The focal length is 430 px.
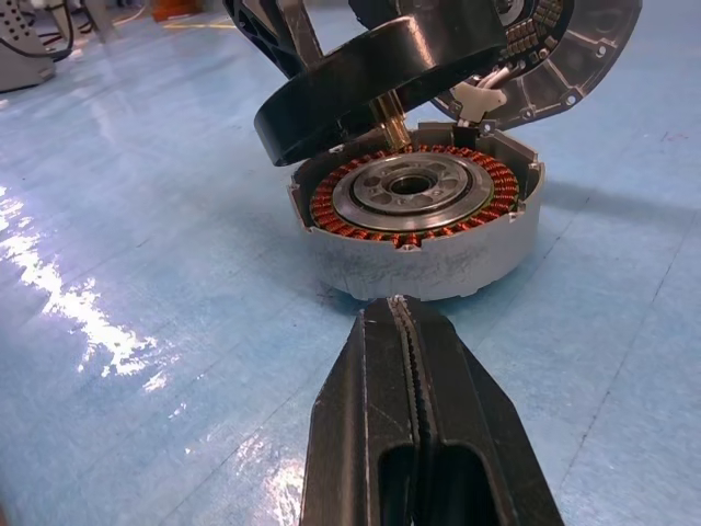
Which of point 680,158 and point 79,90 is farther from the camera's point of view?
point 79,90

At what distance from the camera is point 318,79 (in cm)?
11.6

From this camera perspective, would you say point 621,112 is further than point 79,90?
No

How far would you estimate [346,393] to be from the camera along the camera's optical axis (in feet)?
0.226

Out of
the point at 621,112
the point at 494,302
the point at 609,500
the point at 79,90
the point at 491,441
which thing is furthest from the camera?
the point at 79,90

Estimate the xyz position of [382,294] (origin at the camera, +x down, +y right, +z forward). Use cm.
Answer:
(1.0, 1.2, 13.9)

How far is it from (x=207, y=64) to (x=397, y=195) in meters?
0.470

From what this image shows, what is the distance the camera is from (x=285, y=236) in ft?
0.707

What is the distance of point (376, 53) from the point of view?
0.362 ft

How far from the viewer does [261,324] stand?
0.170m

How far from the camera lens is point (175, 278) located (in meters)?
0.204

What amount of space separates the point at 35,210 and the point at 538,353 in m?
0.321

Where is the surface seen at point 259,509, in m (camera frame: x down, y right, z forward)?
(0.067, -0.023, 0.116)

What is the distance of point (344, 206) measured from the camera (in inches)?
6.44

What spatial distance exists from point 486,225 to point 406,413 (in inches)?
3.26

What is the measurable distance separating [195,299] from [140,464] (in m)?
0.073

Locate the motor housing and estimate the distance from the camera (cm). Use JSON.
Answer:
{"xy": [422, 236], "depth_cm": 14.3}

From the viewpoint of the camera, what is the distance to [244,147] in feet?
1.019
